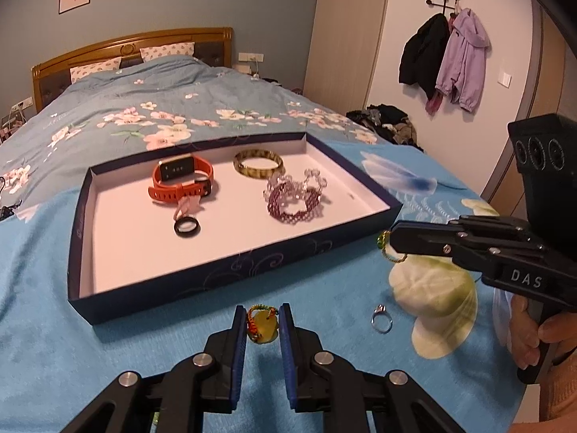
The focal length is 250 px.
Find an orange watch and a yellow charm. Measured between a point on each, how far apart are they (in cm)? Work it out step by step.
Orange watch: at (169, 169), depth ≈ 24.7 cm
Yellow charm: at (266, 322), depth ≈ 12.1 cm
Difference in the image plane ≈ 16.2 cm
Depth difference = 24.7 − 12.1 = 12.6 cm
Distance = √(difference in the image plane² + depth difference²) = √(16.2² + 12.6²) = 20.5 cm
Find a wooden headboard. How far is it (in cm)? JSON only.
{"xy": [213, 42], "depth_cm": 149.6}
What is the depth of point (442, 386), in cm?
12.4
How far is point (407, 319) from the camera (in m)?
0.17
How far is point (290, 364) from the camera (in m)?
0.08
